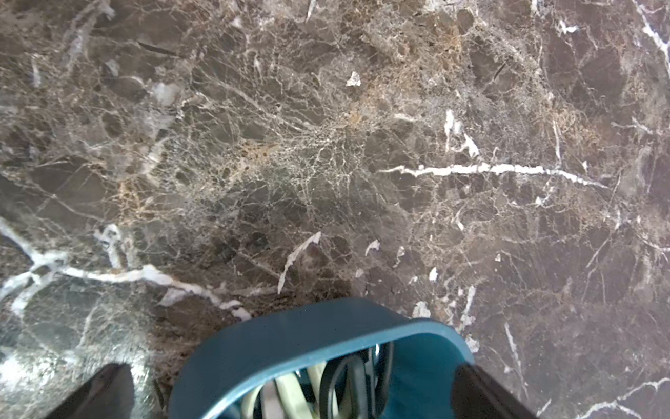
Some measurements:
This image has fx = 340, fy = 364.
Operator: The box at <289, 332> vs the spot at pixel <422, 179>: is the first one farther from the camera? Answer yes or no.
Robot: no
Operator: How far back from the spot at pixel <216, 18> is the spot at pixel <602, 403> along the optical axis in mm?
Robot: about 269 mm
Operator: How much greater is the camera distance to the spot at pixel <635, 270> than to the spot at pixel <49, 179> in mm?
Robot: about 294 mm
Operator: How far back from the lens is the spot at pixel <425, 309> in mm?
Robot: about 270 mm
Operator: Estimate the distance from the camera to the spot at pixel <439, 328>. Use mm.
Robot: about 181 mm
